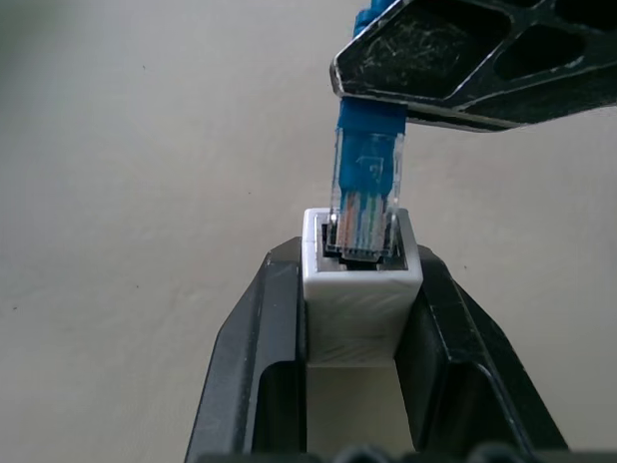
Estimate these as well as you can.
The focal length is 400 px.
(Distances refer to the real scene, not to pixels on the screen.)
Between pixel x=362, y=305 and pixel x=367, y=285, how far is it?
About 0.5 centimetres
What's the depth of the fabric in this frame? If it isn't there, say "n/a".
n/a
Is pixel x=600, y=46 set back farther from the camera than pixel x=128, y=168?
Nope
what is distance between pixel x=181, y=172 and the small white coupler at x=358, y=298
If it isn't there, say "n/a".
About 6.9 centimetres
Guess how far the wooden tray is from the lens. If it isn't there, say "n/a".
n/a
